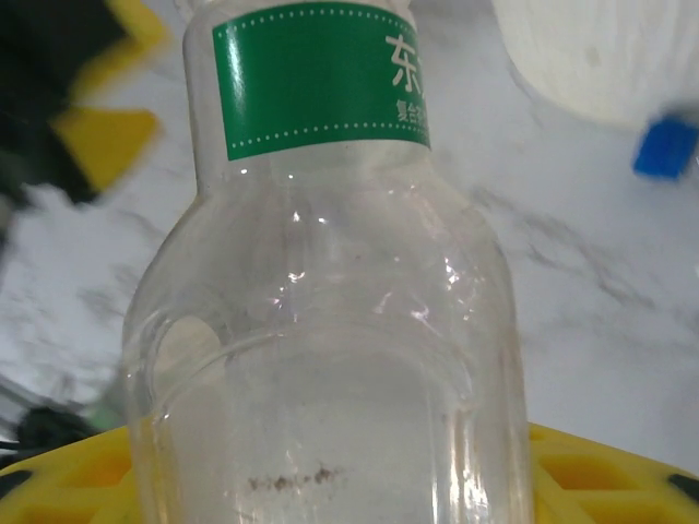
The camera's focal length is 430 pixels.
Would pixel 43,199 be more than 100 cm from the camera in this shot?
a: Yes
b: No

b

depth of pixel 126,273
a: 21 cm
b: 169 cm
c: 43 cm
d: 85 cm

c

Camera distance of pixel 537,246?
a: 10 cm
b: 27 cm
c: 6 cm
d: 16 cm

b

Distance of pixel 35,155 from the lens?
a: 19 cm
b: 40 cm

a

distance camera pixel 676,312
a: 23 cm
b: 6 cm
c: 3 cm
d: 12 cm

a

